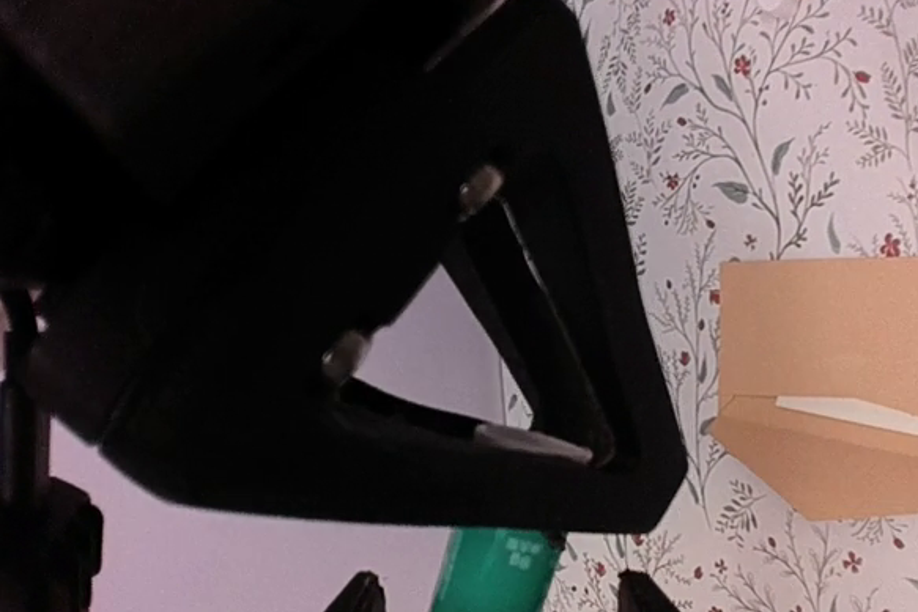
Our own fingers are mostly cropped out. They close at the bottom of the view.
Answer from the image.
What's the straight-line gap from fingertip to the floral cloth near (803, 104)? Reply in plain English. The floral cloth is located 0.329 m from the end effector's fingertips.
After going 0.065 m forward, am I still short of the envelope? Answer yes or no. Yes.
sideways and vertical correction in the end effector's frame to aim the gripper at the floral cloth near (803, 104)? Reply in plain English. The sideways and vertical offset from the gripper's axis to the floral cloth near (803, 104) is 0.190 m right and 0.091 m up.
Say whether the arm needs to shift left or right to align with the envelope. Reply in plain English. Horizontally, the envelope is offset from the gripper to the right.
